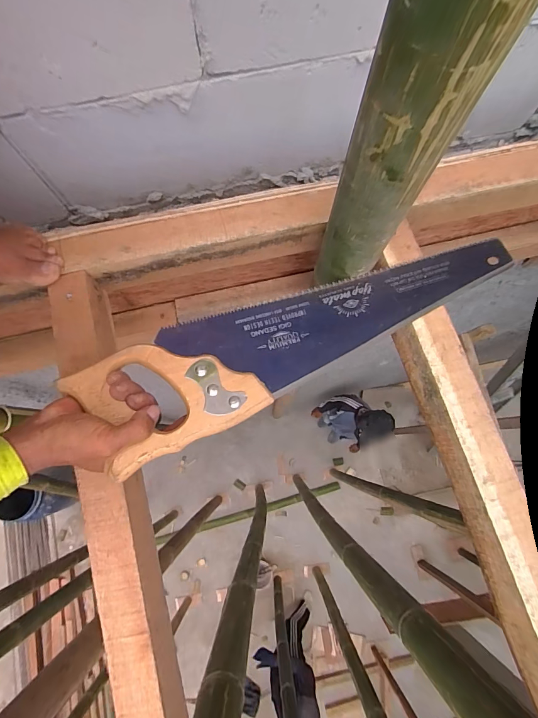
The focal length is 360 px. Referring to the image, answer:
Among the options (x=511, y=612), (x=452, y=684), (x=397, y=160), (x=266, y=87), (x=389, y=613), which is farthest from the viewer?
(x=389, y=613)

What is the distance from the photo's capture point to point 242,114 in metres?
0.519

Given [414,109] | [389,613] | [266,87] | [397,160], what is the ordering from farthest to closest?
[389,613]
[266,87]
[397,160]
[414,109]

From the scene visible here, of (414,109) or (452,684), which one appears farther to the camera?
(452,684)

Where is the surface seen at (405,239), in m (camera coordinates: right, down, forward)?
(0.175, -0.153, 0.456)

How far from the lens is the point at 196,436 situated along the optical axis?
34.8cm

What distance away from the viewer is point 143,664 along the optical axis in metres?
0.343

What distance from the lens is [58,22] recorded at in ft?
1.214

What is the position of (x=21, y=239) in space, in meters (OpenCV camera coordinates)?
(-0.296, -0.142, 0.425)

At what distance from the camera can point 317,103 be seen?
0.535 metres

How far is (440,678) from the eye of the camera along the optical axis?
23.27 inches

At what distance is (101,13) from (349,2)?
279 mm

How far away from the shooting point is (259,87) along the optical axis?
48.6cm

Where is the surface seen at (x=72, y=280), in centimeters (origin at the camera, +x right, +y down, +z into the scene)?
(-24.4, -9.8, 44.2)

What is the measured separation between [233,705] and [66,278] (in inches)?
28.09

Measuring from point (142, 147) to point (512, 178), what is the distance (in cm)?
52.8

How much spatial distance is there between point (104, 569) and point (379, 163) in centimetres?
45.0

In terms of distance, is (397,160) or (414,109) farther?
(397,160)

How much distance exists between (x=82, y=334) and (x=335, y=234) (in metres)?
0.316

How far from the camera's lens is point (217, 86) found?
1.552 feet

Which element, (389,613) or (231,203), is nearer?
(231,203)

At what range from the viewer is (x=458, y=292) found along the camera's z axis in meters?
0.441

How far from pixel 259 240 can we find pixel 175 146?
0.227m
